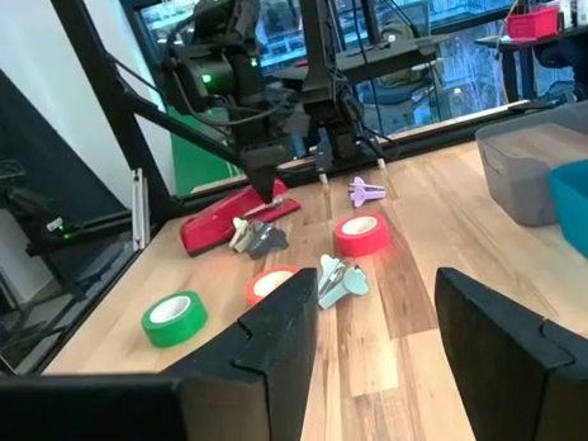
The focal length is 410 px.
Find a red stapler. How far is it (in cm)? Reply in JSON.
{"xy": [207, 230], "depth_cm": 60.1}
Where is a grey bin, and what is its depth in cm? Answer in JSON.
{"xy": [543, 141], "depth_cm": 52.5}
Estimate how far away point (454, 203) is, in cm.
53.6
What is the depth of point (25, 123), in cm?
280.9
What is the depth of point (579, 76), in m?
2.638
